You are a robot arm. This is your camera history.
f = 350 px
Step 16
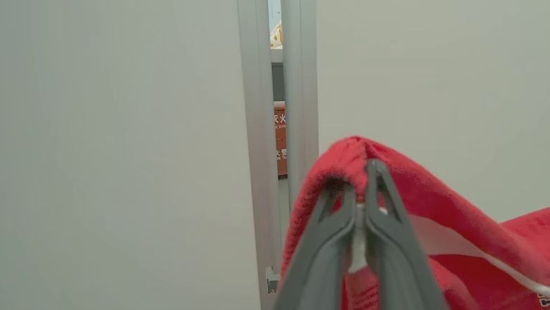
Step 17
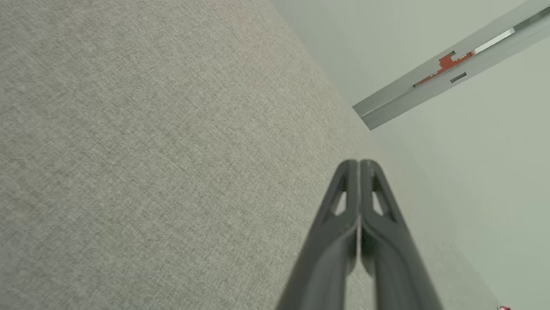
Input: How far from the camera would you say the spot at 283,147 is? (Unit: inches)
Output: approximately 11.3 inches
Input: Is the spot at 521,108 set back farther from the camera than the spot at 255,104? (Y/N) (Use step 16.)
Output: Y
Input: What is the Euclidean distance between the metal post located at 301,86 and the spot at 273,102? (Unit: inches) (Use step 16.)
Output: approximately 1.4 inches
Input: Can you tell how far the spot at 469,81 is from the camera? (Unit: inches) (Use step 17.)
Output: approximately 26.0 inches
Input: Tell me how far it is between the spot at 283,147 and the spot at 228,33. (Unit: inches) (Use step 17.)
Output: approximately 4.4 inches
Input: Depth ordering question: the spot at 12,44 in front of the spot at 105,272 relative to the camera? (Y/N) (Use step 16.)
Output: Y
